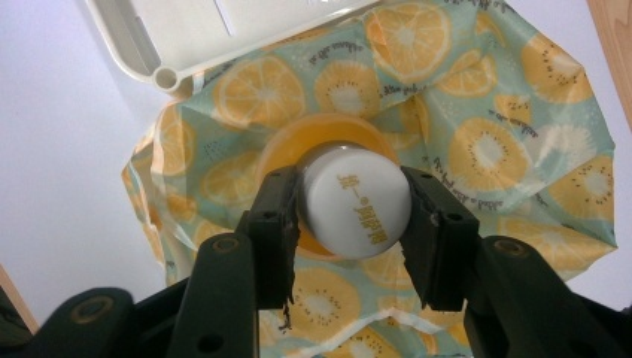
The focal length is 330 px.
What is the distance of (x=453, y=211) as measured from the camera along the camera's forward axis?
0.078 meters

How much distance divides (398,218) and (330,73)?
121mm

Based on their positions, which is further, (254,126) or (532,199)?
(532,199)

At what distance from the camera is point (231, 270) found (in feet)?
0.204

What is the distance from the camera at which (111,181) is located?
230 millimetres

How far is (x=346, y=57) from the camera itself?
0.622 feet

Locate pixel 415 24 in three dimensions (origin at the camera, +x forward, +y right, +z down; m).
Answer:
(0.191, 0.059, -0.091)

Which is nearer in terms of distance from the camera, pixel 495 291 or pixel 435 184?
pixel 495 291

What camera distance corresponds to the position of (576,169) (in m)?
0.189

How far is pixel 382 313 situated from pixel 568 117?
0.154m

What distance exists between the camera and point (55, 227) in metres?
0.227

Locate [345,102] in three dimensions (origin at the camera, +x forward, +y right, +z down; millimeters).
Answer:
(194, 18, -46)

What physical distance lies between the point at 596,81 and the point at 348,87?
239 mm

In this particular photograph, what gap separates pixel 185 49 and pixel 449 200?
21.7 cm

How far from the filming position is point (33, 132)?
22.2 cm

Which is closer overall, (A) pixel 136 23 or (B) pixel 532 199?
(B) pixel 532 199

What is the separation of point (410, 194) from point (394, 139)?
15.3 cm

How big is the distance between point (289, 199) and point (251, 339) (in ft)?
0.140

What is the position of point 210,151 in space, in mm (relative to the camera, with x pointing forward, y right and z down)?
(199, -64, -17)

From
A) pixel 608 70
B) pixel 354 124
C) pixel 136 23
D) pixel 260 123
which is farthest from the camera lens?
pixel 608 70

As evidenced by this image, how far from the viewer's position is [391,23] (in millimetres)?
194

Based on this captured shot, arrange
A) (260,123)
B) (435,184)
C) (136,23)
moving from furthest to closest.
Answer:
(136,23), (260,123), (435,184)

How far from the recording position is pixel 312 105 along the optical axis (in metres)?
0.181
